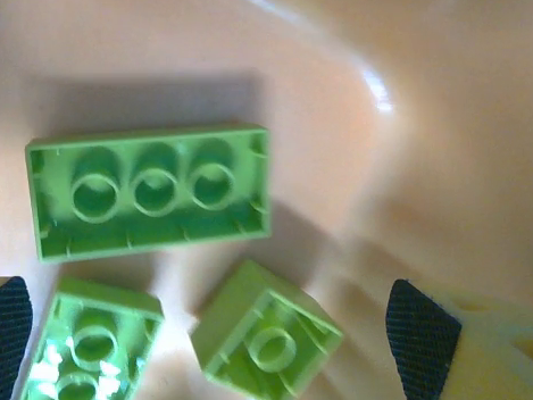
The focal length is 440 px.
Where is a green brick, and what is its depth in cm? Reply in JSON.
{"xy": [100, 332], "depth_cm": 12.6}
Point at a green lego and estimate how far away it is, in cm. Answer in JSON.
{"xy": [264, 338], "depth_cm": 12.9}
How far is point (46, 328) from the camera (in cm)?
12.1
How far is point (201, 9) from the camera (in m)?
0.12
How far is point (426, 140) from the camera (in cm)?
13.7
